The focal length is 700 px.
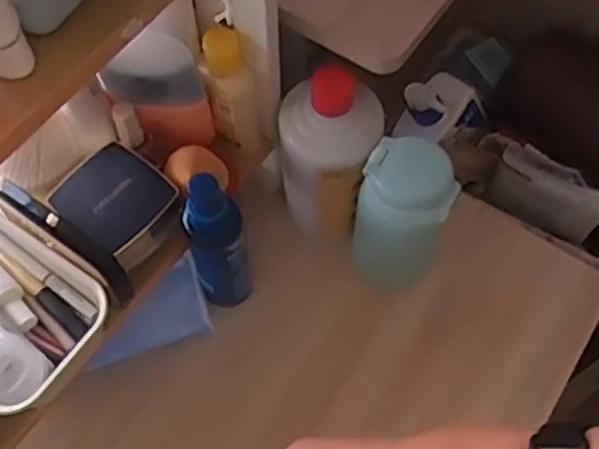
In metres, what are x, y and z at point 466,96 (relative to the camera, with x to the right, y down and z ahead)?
(0.163, -0.126, 0.679)

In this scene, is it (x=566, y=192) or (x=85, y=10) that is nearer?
(x=85, y=10)

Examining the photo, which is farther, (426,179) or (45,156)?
(45,156)

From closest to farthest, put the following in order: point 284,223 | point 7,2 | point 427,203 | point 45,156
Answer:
point 7,2
point 427,203
point 45,156
point 284,223

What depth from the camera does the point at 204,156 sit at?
20.47 inches

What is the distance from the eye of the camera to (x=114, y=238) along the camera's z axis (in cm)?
47.4

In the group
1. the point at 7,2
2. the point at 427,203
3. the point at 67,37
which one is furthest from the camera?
the point at 427,203

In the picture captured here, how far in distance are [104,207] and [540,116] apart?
48.2 centimetres

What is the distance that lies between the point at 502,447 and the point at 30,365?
0.938ft

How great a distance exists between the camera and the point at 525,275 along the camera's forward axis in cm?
61.9

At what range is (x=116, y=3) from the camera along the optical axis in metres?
0.329

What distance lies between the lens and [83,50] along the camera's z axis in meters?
0.323

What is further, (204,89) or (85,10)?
(204,89)

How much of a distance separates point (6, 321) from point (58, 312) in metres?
0.034

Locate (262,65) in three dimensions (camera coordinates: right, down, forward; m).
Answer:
(-0.026, -0.112, 0.490)

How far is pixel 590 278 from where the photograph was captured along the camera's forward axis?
625 millimetres

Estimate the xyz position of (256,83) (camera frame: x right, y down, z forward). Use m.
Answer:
(-0.031, -0.102, 0.506)

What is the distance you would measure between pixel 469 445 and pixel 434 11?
29.1 centimetres

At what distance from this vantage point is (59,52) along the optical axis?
12.62 inches

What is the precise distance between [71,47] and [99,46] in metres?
0.013

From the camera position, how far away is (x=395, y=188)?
46.8 centimetres

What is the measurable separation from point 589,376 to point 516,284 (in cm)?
62.2

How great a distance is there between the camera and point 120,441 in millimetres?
549
